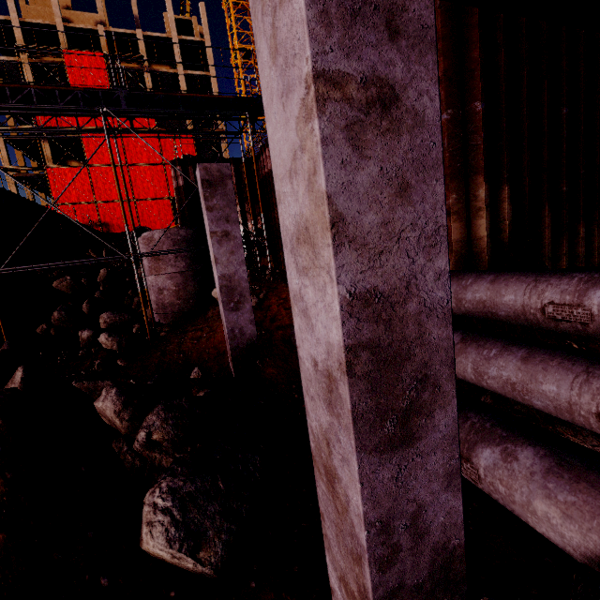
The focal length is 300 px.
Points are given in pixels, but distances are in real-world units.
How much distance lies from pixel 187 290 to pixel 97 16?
48960 mm

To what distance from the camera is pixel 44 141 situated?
33812 mm

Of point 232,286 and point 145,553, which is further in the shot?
point 232,286

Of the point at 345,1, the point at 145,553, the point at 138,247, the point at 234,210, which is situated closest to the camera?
the point at 345,1

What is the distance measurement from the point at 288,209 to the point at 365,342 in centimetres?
78

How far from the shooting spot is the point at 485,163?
15.3 feet

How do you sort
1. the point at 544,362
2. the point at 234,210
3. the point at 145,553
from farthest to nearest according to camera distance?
the point at 234,210, the point at 544,362, the point at 145,553

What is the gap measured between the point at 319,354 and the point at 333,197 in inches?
29.7

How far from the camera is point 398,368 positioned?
136 cm

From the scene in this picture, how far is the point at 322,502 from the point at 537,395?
2.35m

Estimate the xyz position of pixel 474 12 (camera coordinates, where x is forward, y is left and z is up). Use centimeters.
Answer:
(434, -253, 416)

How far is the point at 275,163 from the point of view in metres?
1.61

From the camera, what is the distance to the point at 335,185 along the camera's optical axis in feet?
3.81

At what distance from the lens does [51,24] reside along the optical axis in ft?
109

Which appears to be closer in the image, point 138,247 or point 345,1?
point 345,1

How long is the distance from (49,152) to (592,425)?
156ft

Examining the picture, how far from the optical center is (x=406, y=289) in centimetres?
133

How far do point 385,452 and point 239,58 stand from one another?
118 ft

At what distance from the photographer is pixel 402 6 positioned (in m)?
1.19

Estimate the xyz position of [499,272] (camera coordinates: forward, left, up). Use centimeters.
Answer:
(386, -256, 36)

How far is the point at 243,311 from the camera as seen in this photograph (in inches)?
241

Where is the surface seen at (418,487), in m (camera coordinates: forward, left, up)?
(1.47, -0.58, -0.92)

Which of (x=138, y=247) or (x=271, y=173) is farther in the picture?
(x=271, y=173)
